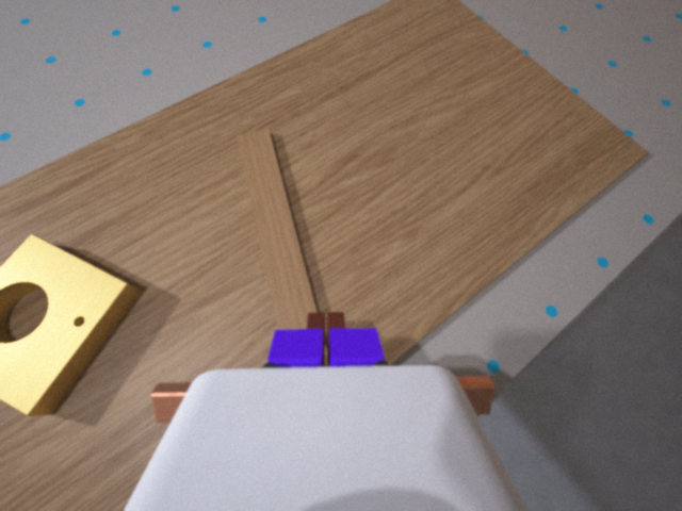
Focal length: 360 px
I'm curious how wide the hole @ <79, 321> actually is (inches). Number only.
0.2
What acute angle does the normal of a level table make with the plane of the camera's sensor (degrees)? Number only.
68
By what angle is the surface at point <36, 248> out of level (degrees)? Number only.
0
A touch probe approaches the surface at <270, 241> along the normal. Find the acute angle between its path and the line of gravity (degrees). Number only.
0
